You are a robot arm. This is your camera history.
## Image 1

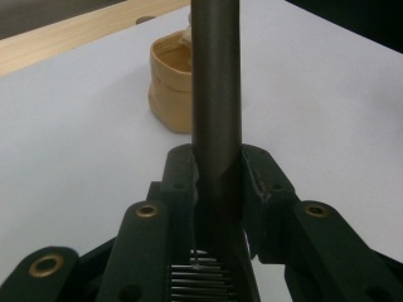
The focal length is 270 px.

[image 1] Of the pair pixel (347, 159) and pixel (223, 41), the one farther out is pixel (347, 159).
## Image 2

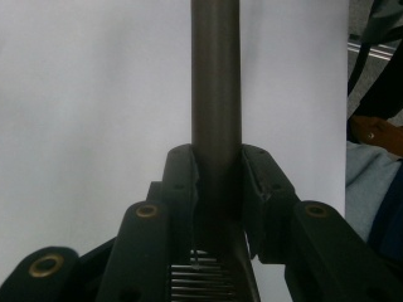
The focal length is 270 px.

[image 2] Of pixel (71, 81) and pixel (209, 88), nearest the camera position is pixel (209, 88).
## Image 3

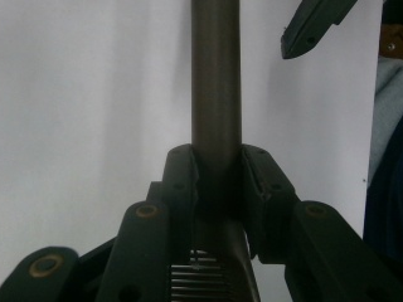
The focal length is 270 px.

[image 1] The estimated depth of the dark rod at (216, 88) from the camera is 3.2 inches.
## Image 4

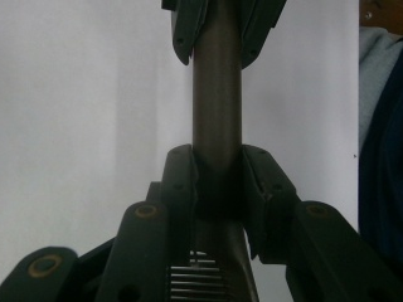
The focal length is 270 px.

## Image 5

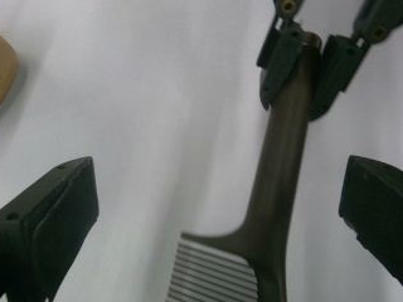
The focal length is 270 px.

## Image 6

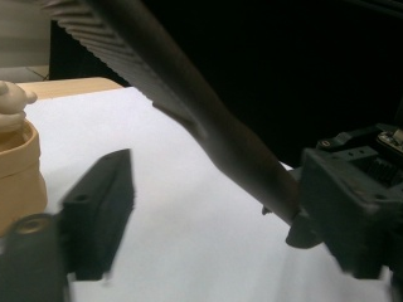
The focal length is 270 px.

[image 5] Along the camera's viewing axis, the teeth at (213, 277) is 3.6 inches out.
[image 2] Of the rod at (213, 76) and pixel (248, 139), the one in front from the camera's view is the rod at (213, 76).
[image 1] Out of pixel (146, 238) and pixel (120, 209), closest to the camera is pixel (146, 238).
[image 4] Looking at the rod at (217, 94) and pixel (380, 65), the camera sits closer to the rod at (217, 94).
